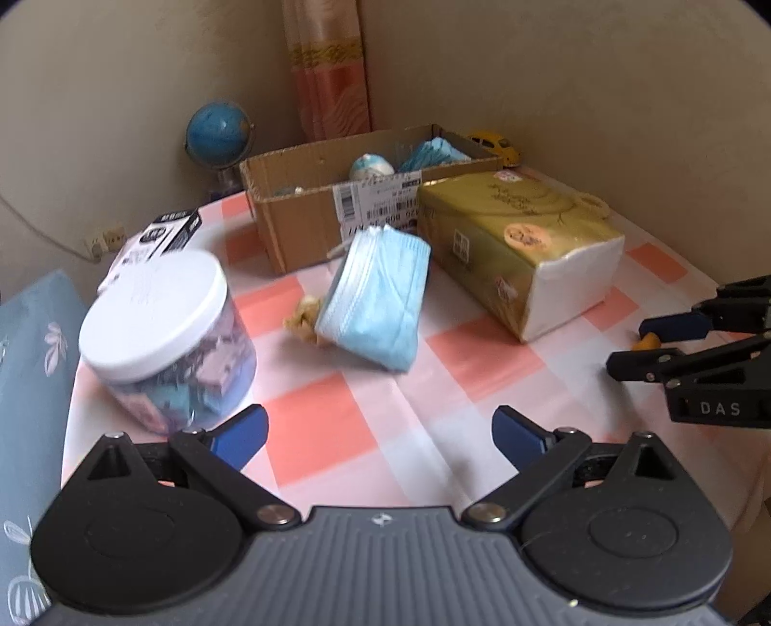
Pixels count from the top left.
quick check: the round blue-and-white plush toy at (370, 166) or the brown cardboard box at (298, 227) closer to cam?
brown cardboard box
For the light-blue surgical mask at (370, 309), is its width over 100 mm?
No.
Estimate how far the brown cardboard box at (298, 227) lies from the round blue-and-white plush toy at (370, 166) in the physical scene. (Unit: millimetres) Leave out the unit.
124
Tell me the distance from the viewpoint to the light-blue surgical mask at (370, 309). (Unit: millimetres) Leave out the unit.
192
